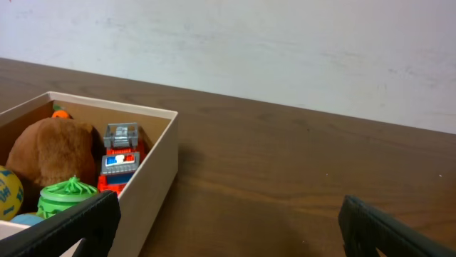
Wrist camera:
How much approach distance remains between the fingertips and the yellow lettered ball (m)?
0.088
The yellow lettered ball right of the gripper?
no
